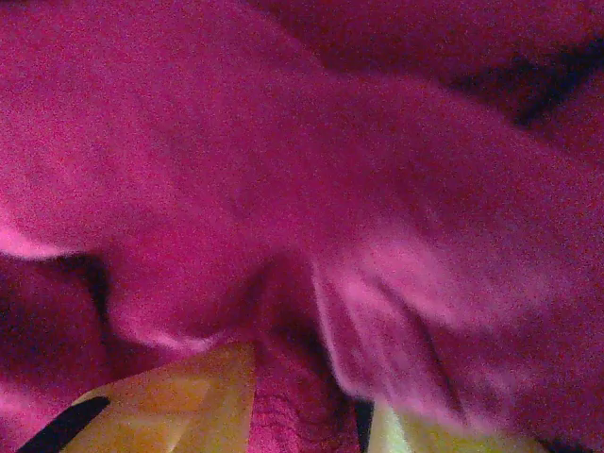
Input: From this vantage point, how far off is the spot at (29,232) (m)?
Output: About 0.068 m from the camera.
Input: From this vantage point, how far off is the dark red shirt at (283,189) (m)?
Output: About 0.062 m from the camera.
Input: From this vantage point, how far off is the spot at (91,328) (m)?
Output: About 0.086 m from the camera.
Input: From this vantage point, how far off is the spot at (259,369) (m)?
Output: About 0.088 m from the camera.
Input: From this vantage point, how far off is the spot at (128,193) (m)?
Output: About 0.065 m from the camera.
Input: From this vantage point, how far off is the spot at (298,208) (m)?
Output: About 0.063 m from the camera.
